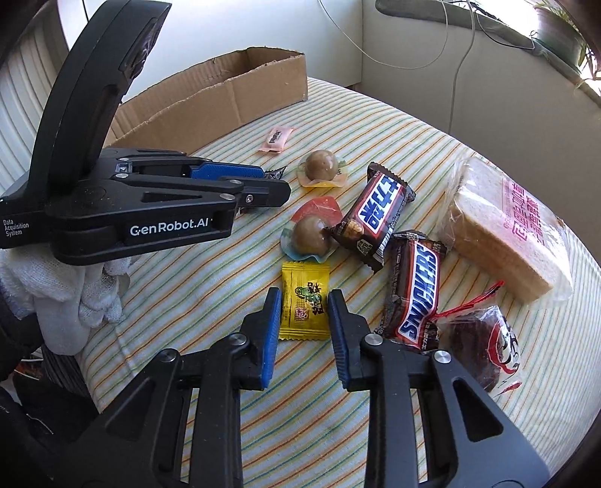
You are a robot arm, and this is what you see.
Out of the point at 412,55 and the point at 198,119, closest to the camera is the point at 198,119.
From the viewpoint of this photo, the point at 354,342 is 8 cm away.
In this image, the depth of the point at 316,49 is roughly 42 cm.
